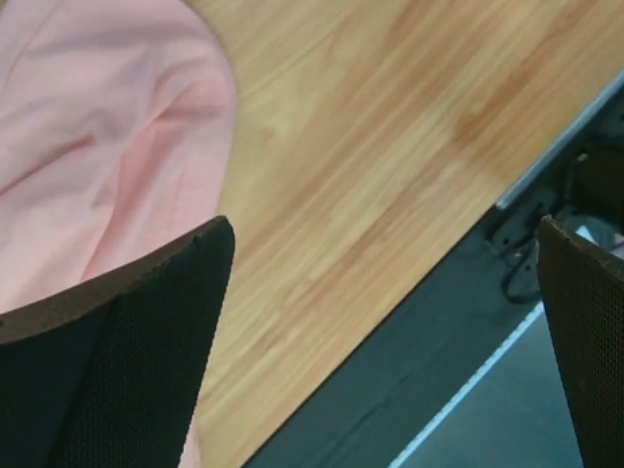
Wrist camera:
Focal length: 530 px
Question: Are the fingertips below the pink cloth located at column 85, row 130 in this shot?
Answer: Yes.

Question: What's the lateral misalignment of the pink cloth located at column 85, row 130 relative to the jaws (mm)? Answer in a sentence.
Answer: The side offset from the fingertips to the pink cloth located at column 85, row 130 works out to 157 millimeters left.

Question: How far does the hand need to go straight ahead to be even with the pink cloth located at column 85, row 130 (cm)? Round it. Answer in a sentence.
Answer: The approach depth from the fingertips to the pink cloth located at column 85, row 130 is about 11 centimeters.

